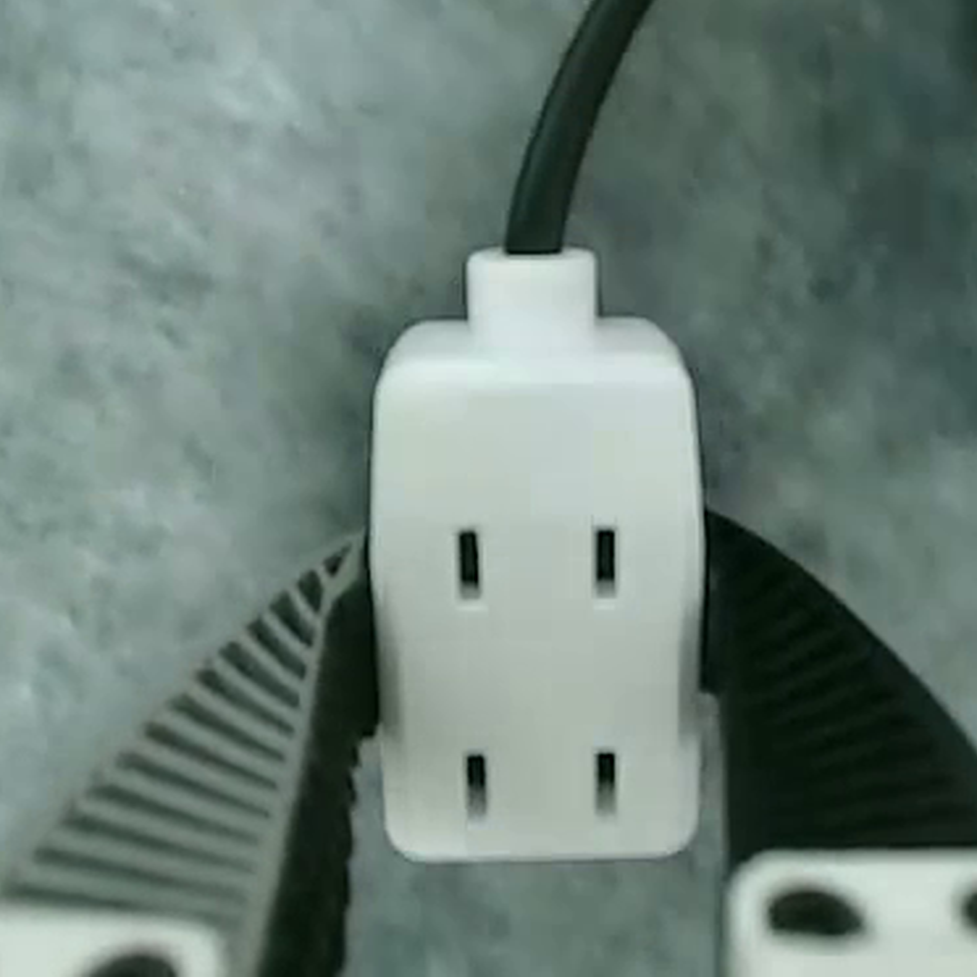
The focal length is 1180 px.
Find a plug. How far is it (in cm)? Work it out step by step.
Location: (537, 497)
Endpoints: (537, 258), (537, 857)
Size in pixels = 857 - 258 = 599 px
Real size: about 5.6 cm
Distance = focal length * real size / size in pixels = 1180 * 5.6 / 599 = 11.0 cm
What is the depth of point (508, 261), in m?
0.104
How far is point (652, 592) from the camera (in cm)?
10.6
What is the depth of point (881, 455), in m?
0.130
